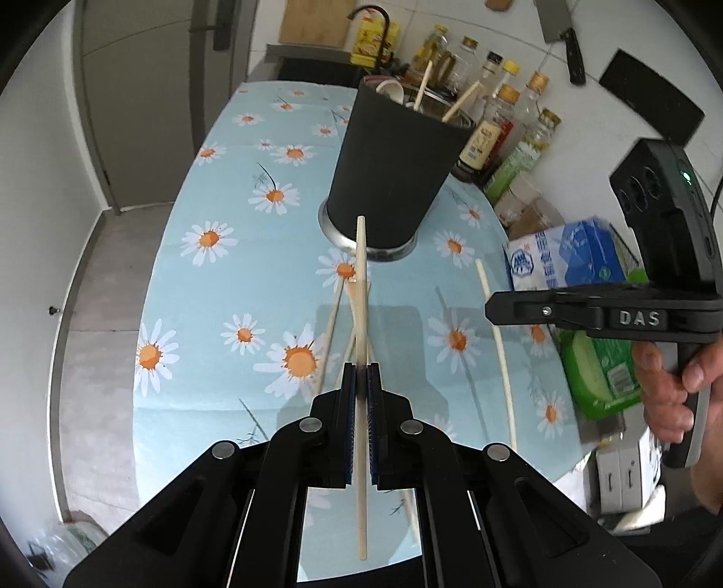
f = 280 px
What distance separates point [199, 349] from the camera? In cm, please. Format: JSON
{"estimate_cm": 20.1}
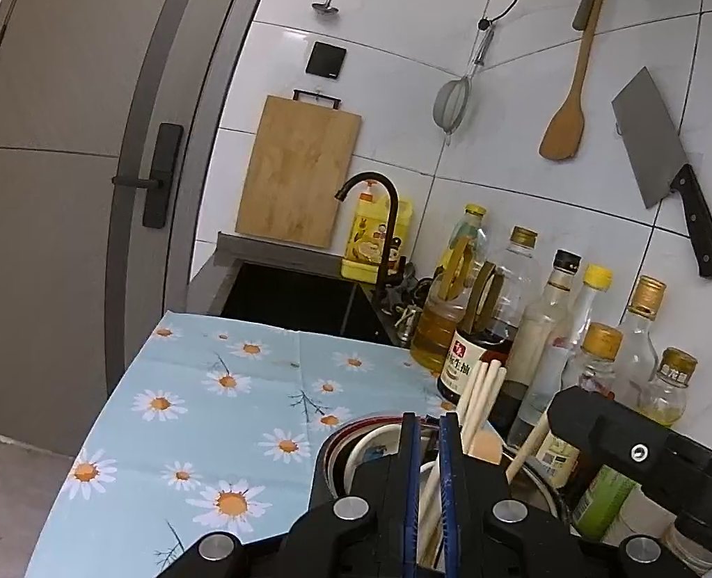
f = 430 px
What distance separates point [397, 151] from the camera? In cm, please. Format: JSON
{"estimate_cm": 111.4}
